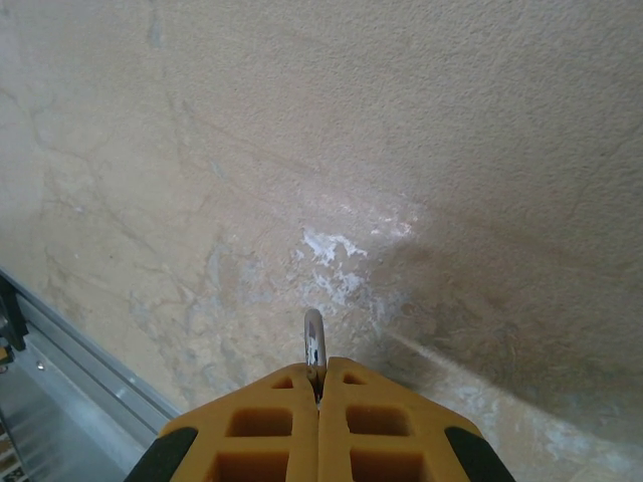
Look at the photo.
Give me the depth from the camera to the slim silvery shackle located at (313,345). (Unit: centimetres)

Roughly 8.8 cm.

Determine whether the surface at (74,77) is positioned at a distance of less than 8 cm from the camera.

nope

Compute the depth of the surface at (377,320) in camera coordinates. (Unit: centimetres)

10.8 cm, roughly.

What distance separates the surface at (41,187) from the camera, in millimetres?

Close to 211 mm.

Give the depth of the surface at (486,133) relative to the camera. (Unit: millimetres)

Roughly 76 mm from the viewpoint.

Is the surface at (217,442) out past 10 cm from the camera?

nope

